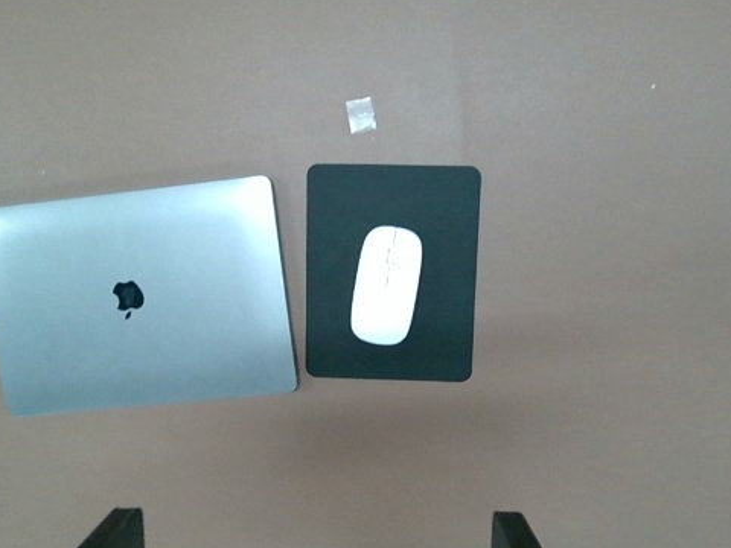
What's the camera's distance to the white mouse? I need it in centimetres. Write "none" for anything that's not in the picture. 56.6 cm.
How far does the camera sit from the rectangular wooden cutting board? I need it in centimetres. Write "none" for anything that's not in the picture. none
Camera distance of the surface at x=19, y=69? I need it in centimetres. 56.3 cm.
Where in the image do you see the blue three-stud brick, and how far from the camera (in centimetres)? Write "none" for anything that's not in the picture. none
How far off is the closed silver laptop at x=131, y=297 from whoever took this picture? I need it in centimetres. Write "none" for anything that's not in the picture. 56.8 cm.
